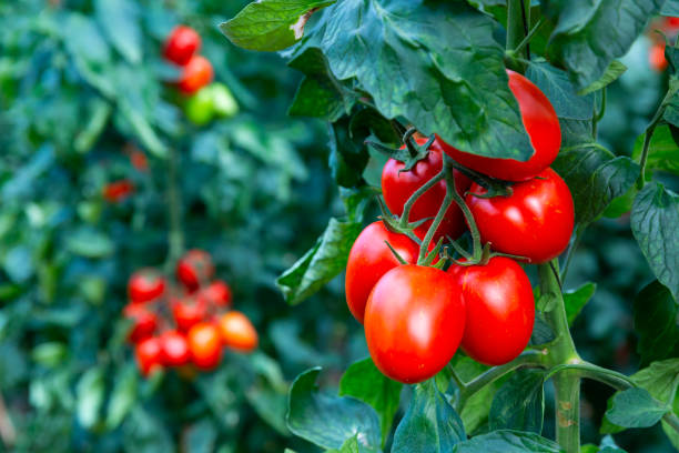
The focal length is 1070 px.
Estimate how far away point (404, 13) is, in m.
0.549
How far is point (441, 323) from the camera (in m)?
0.568
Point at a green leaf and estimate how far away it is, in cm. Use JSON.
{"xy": [330, 415], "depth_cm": 71.3}
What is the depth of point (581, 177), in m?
0.640
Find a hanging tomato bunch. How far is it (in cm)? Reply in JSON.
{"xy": [474, 281], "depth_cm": 59.0}
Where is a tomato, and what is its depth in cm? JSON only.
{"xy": [535, 130], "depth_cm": 55.8}
